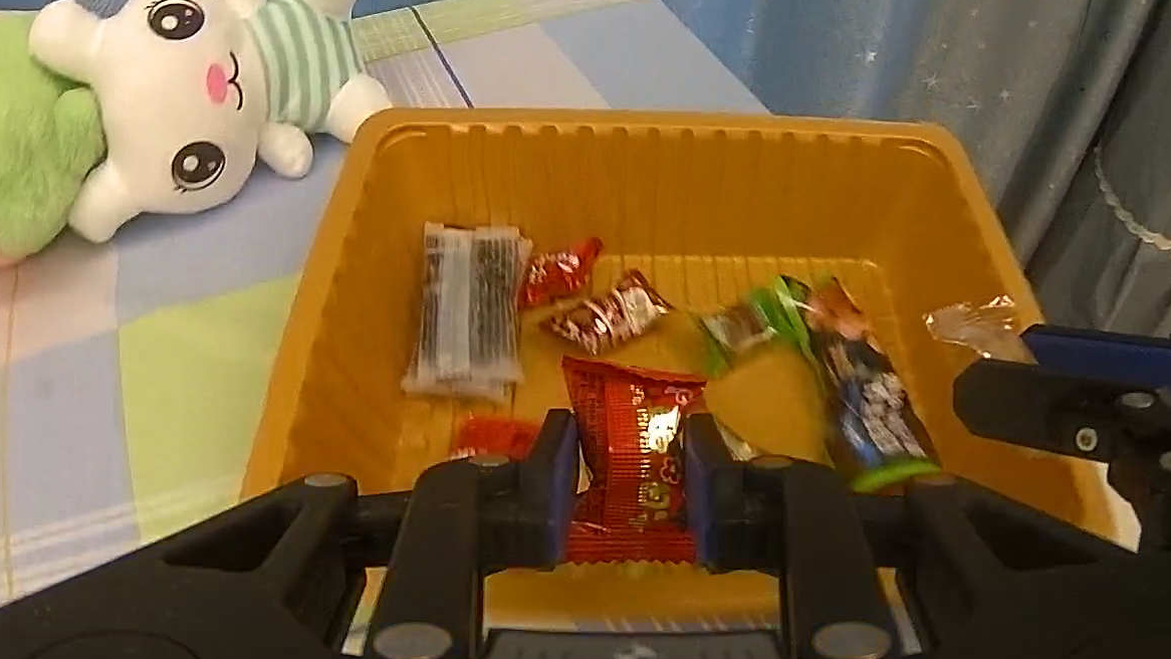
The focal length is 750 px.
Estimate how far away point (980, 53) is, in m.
1.052
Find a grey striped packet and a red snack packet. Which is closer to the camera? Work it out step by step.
Grey striped packet: at (465, 324), depth ≈ 29.4 cm
Red snack packet: at (639, 465), depth ≈ 14.5 cm
Compare the depths: 14.5 < 29.4
Closer: red snack packet
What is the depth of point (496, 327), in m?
0.297
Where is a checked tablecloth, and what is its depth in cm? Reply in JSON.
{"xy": [51, 375], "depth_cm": 27.8}
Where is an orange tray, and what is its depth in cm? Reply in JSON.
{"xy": [654, 144], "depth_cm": 32.5}
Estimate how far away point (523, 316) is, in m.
0.326
